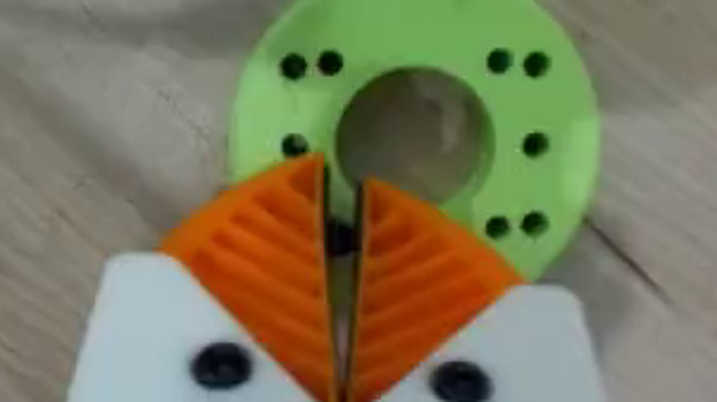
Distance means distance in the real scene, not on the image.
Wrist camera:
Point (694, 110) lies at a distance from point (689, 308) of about 5 centimeters.
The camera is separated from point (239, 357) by 15 centimeters.
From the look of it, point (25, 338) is 23 centimeters from the camera.
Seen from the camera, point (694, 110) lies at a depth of 23 centimeters.
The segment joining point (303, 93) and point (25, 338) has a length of 10 centimeters.
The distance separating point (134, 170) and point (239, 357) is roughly 9 centimeters.
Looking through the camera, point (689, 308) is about 24 centimeters away.
